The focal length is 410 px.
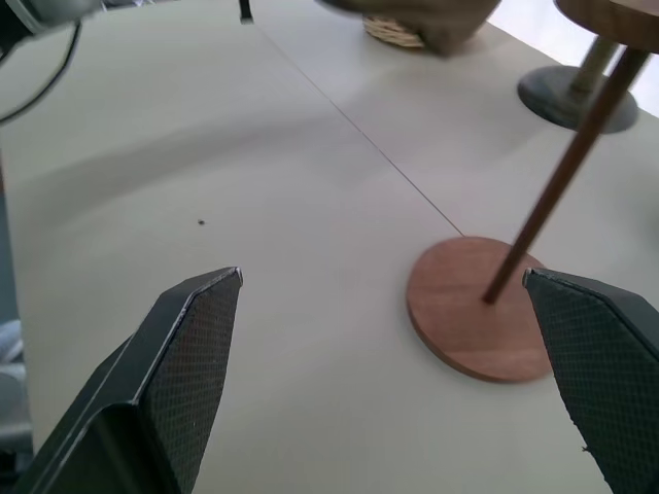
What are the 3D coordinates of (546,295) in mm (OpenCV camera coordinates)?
(52, 12, 95)

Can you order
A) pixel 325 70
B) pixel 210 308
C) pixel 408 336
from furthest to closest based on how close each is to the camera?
pixel 325 70
pixel 408 336
pixel 210 308

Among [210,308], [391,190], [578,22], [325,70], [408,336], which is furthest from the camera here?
[325,70]

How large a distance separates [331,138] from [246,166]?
109mm

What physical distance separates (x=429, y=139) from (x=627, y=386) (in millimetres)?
457

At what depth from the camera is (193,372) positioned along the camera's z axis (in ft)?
0.23

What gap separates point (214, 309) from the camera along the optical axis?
3.29 inches

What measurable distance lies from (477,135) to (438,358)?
0.31 meters

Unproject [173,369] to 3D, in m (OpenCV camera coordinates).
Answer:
(-0.024, 0.020, 0.064)

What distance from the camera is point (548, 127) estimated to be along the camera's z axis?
516 mm

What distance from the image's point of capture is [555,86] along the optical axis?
1.818 feet

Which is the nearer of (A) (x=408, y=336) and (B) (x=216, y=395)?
(B) (x=216, y=395)

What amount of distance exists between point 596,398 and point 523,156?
0.46 metres

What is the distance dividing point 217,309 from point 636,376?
0.250 ft

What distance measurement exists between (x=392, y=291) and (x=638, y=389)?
0.29 metres

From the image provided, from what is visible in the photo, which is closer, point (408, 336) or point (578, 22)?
point (578, 22)

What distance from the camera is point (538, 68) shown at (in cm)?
60.1

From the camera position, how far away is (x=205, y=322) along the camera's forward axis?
0.255 ft

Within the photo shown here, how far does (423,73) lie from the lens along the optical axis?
0.59m

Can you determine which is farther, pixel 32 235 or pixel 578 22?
pixel 32 235

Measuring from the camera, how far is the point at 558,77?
1.874 ft

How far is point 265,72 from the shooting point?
58.4 centimetres

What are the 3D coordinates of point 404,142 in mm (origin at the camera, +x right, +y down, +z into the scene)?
(95, -124, 485)
